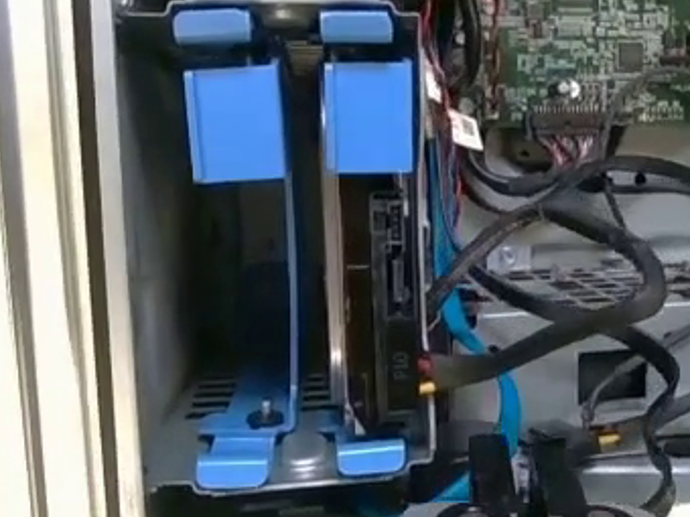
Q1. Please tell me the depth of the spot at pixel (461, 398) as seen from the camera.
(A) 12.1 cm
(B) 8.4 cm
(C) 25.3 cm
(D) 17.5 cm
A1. (C) 25.3 cm

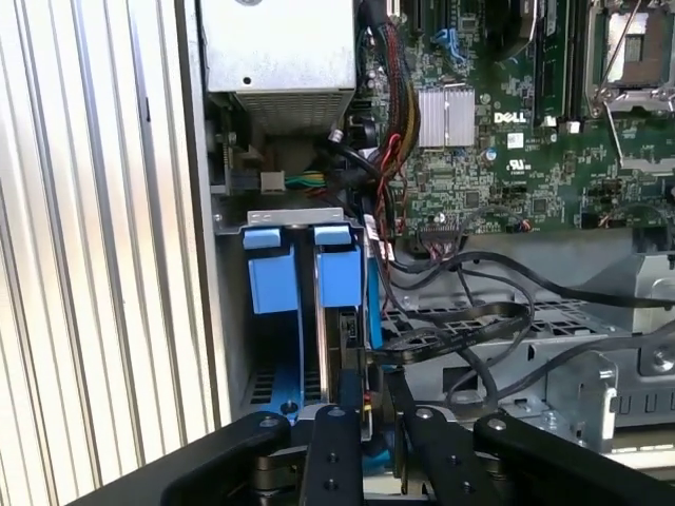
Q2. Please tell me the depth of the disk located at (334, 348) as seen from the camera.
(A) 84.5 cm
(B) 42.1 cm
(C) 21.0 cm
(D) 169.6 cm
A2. (C) 21.0 cm

